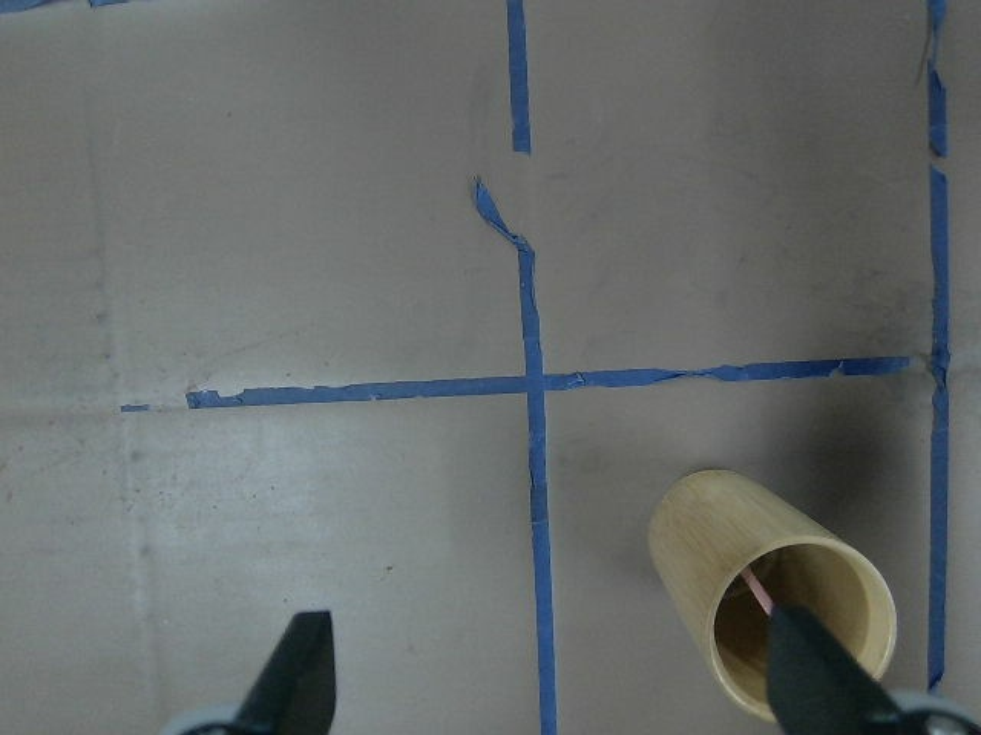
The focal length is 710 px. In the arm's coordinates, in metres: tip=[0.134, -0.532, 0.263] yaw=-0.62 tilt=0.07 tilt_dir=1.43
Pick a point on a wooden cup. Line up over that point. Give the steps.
Wooden cup: pixel (721, 524)
Spot straight below the gripper: (530, 452)
Offset right in the picture: about 0.090 m
Offset up in the picture: about -0.023 m
Picture right, in the arm's axes = (cos(yaw), sin(yaw)) = (cos(-0.62), sin(-0.62)) = (0.814, -0.581)
Picture up, in the arm's axes = (-sin(yaw), cos(yaw)) = (0.581, 0.814)
Move = offset right * picture right + offset up * picture up = 0.090 * (0.814, -0.581) + (-0.023) * (0.581, 0.814) = (0.060, -0.071) m
New position = tip + move = (0.134, -0.532) + (0.060, -0.071) = (0.194, -0.603) m
Length of the move = sqrt(0.060^2 + (-0.071)^2) = 0.093 m
Lined up before moving (within 0.02 m)? 0.093 >= 0.02, so no
